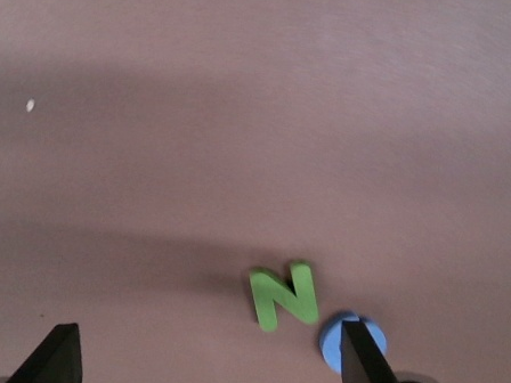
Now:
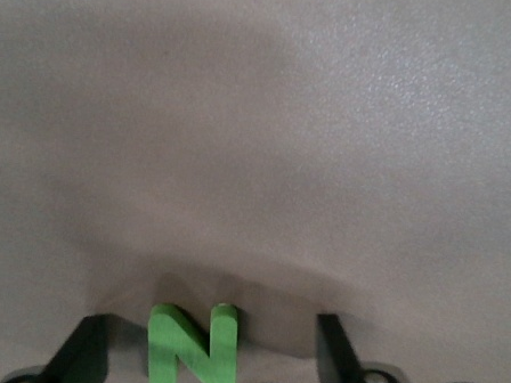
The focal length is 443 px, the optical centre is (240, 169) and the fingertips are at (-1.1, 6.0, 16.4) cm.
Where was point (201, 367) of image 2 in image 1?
[292, 305]
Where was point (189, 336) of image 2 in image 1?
[280, 285]
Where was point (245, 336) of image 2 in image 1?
[319, 279]
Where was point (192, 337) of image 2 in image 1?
[282, 286]
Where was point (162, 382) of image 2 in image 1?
[268, 320]
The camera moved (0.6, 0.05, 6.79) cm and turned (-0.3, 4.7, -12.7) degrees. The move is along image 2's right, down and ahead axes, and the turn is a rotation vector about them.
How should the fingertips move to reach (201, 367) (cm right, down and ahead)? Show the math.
Same point in image 1: (292, 305)
Lens distortion: small
With the camera's turn undone = (292, 305) rotated by (0.3, -4.7, 12.7) degrees = (225, 306)
Parallax in y = 306 - 367 = -61 px
Pixels from centre = 306 - 169 = 137 px
Depth = (focal length * move down - pixels from centre * move ahead) / parallax = (443 * 0.05 - 137 * 6.79) / (-61) = (22.15 - 930.23) / (-61) = -908.08 / (-61) = 14.9 cm
Right of the camera = (x - centre x) * depth / focal length = (201 - 240) * 14.9 / 443 = -1.3 cm
Down from the camera = (y - centre y) * depth / focal length = (367 - 169) * 14.9 / 443 = 6.7 cm
Offset = (right, down, depth) - fingertips = (-1.3, 6.7, 14.9) - (-1.1, 6.0, 16.4) = (-0.2, 0.7, -1.5) cm
Between the fingers? yes
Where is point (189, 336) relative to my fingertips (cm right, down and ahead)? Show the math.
Same point in image 1: (280, 285)
Lens distortion: small
With the camera's turn undone = (280, 285) rotated by (0.3, -4.7, 12.7) degrees = (218, 284)
Parallax in y = 284 - 336 = -52 px
Pixels from centre = 284 - 169 = 115 px
Depth = (focal length * move down - pixels from centre * move ahead) / parallax = (443 * 0.05 - 115 * 6.79) / (-52) = (22.15 - 780.85) / (-52) = -758.7 / (-52) = 14.6 cm
Right of the camera = (x - centre x) * depth / focal length = (189 - 240) * 14.6 / 443 = -1.7 cm
Down from the camera = (y - centre y) * depth / focal length = (336 - 169) * 14.6 / 443 = 5.5 cm
Offset = (right, down, depth) - fingertips = (-1.7, 5.5, 14.6) - (-1.1, 6.0, 16.4) = (-0.6, -0.5, -1.8) cm
Between the fingers? yes
